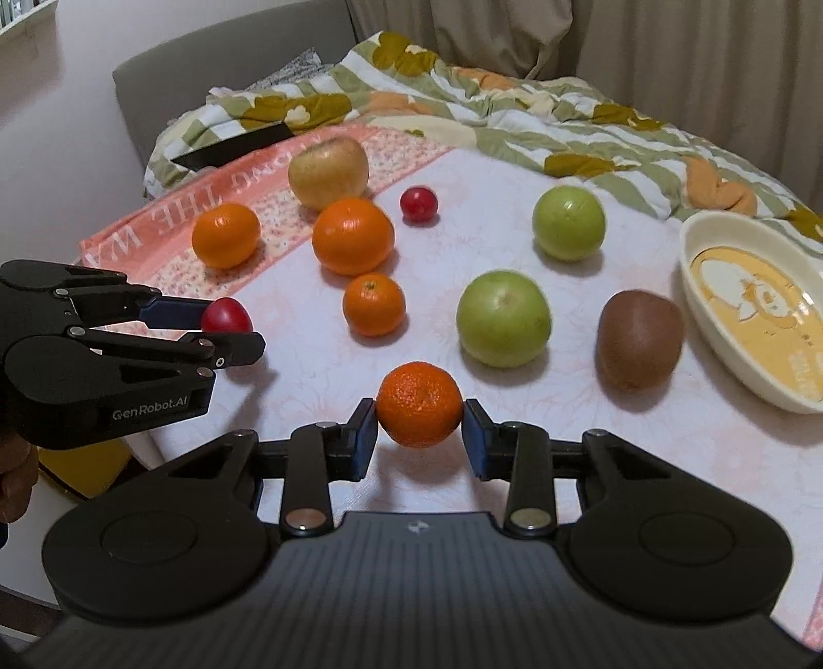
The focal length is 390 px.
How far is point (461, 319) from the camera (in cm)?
20.3
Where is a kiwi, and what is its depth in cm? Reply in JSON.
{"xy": [641, 331], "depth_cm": 17.7}
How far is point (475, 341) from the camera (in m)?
0.20
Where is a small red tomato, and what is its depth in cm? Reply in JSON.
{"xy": [418, 203], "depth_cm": 29.6}
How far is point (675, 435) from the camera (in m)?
0.17
